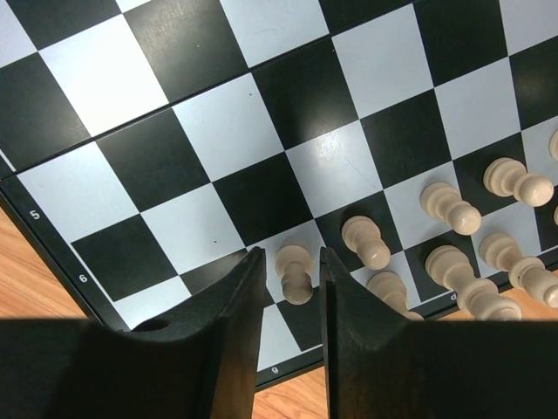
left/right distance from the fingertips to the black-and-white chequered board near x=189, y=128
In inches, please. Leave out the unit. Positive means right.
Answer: -1.5
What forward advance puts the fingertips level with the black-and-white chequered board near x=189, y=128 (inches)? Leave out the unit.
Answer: 1.2
